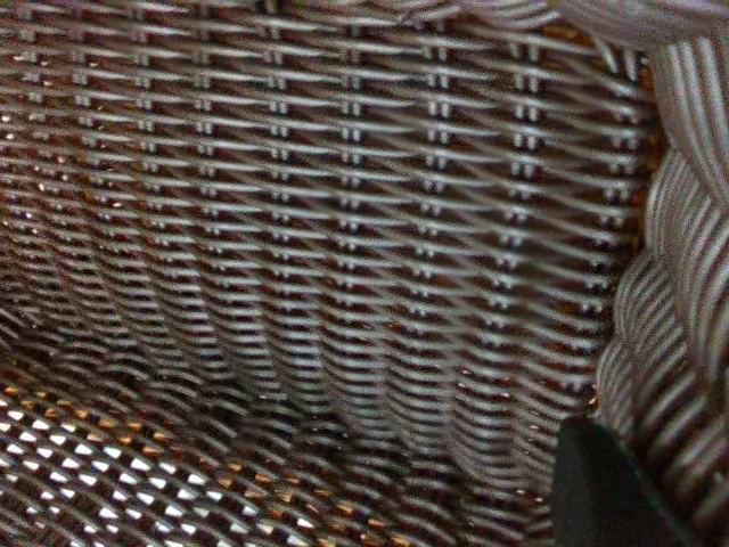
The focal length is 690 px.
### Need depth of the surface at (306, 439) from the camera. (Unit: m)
0.235

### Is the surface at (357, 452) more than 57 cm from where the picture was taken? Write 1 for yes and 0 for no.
0

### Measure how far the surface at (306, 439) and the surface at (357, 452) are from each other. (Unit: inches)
0.7

